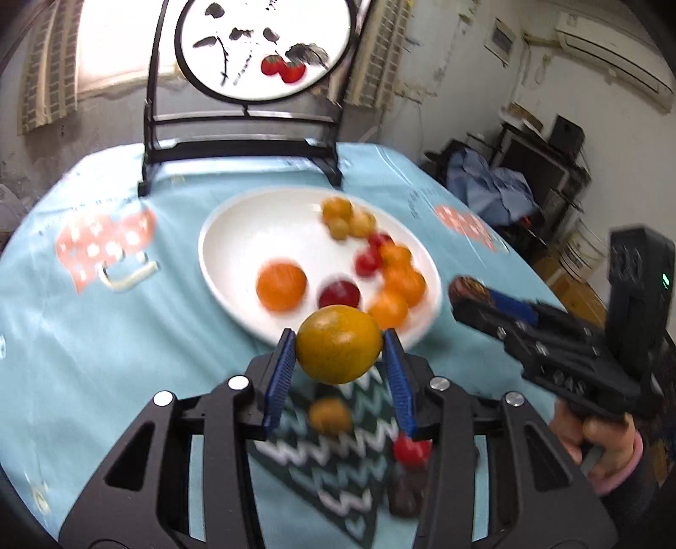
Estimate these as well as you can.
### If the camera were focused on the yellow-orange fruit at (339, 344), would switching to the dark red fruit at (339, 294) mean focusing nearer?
no

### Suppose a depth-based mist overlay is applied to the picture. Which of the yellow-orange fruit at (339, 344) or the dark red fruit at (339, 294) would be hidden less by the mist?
the yellow-orange fruit

